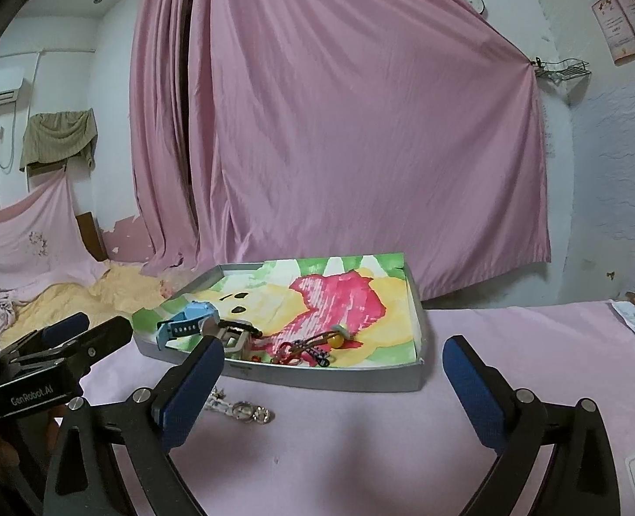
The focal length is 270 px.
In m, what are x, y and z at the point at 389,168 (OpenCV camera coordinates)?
(0.272, -0.340, 0.957)

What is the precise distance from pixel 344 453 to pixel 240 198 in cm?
104.0

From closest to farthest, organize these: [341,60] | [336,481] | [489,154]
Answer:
[336,481] → [489,154] → [341,60]

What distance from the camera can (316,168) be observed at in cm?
102.2

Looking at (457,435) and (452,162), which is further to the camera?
(452,162)

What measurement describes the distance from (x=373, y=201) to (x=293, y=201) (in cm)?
31.8

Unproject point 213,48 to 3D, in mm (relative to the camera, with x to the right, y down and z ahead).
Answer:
(-508, -993, 917)

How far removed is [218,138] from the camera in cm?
104.9

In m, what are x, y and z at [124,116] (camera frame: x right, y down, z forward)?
(-1.446, -1.051, 1.398)

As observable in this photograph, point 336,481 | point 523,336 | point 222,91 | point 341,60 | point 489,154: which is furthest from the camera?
point 222,91

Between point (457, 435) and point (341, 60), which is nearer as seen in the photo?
point (457, 435)

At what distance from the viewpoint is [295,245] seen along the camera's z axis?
3.550 feet

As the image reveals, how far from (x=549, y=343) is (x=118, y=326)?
1.316 ft

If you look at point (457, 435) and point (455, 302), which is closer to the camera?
point (457, 435)

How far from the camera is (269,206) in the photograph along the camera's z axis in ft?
3.515

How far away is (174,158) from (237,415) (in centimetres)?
147.3

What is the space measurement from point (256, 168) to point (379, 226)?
0.557 m

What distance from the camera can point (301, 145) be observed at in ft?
3.323

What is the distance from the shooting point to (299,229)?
107.6 centimetres

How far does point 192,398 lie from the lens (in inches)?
2.99

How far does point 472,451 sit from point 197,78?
1482 mm

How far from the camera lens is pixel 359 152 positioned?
971mm

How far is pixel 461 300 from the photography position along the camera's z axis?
3.623 feet
